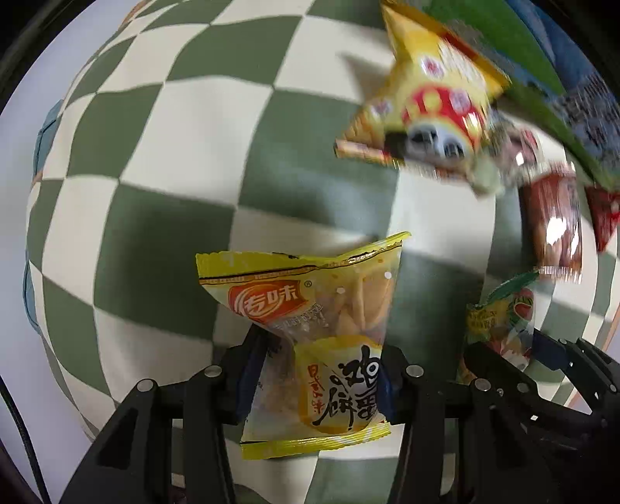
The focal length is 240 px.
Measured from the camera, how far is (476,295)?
0.127 meters

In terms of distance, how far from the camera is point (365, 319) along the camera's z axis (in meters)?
0.083

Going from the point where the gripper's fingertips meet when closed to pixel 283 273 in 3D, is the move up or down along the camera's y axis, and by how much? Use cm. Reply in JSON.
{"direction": "up", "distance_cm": 3.1}

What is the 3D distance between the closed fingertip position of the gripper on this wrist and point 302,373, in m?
0.046

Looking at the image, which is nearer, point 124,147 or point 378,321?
point 378,321

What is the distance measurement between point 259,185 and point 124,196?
9.3cm

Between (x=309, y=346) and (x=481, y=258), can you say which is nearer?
(x=309, y=346)

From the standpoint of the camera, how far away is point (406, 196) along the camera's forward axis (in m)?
0.123

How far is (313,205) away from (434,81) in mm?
98

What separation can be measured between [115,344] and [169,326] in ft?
0.167

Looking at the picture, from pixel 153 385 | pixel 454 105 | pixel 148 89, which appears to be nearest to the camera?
pixel 153 385

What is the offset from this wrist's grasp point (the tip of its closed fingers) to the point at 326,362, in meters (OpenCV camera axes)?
(0.006, 0.002, -0.048)

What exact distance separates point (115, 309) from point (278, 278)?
12.1cm

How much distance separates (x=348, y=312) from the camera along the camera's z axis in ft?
0.271

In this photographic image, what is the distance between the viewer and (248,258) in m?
0.083

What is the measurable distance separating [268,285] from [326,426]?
2.56 inches

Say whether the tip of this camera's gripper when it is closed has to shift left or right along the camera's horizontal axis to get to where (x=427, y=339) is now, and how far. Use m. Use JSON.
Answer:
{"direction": "right", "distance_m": 0.070}

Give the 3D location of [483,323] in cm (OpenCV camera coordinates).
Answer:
(9.3, 3.3, 10.1)

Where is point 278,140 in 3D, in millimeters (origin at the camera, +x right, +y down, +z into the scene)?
(-19, -68, 119)

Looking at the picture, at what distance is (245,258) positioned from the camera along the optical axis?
0.272ft

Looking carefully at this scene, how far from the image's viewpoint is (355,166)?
121mm

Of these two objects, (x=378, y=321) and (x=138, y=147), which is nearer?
(x=378, y=321)

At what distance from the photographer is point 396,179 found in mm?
122

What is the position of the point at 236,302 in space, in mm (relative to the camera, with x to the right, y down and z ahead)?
(-28, 14, 84)

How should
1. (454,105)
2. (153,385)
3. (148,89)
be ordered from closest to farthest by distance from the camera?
(153,385) < (454,105) < (148,89)

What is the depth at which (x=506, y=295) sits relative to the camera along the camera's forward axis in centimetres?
9.5

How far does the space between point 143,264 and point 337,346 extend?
0.388 ft
